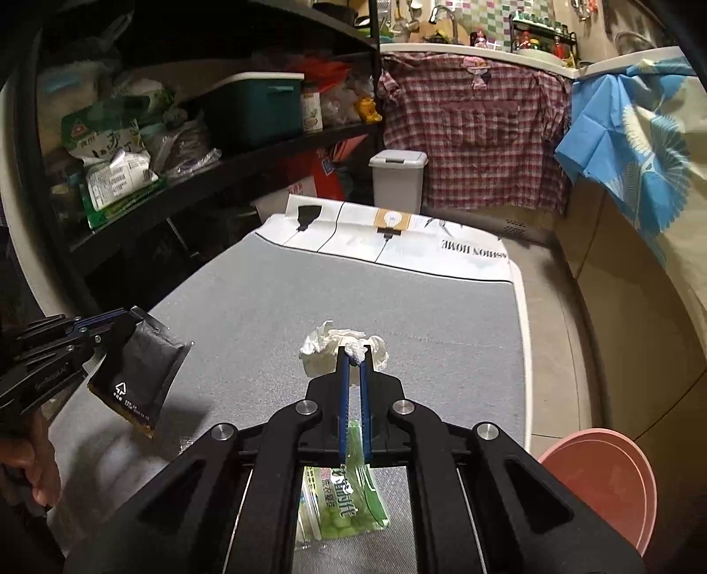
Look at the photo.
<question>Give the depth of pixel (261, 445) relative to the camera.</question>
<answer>61 millimeters</answer>
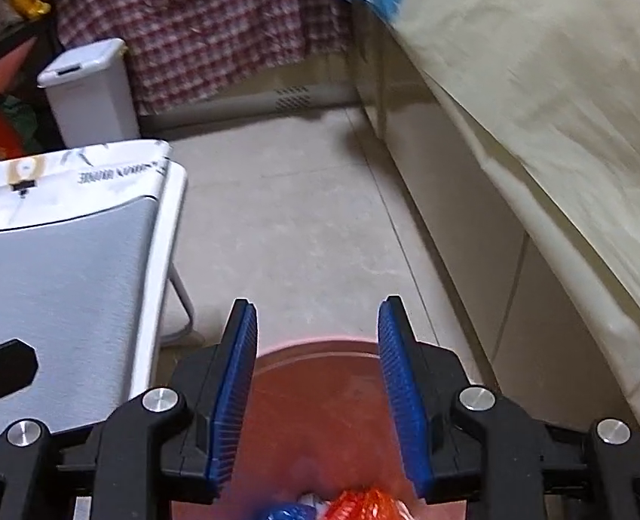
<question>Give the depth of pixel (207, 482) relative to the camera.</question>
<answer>67 millimeters</answer>
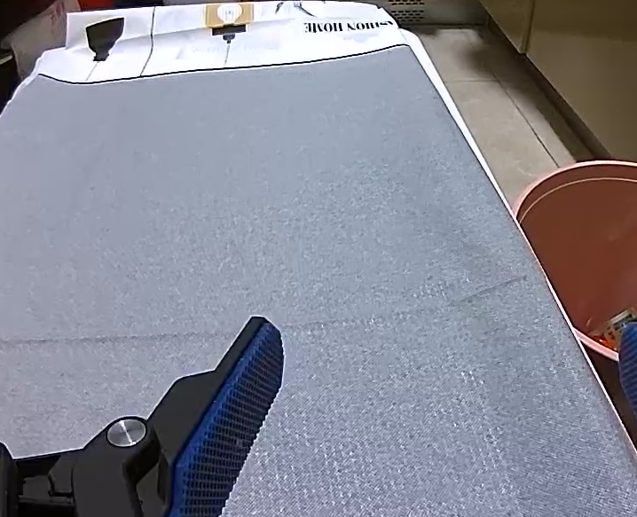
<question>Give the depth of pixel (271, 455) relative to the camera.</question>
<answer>250 millimeters</answer>
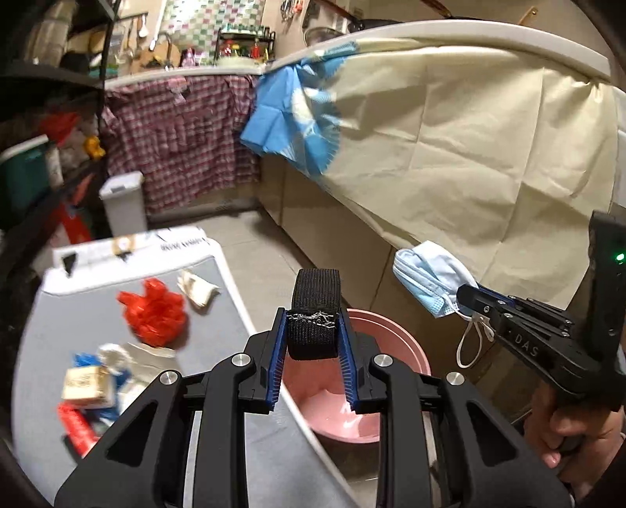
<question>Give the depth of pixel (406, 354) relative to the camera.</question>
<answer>387 millimeters</answer>
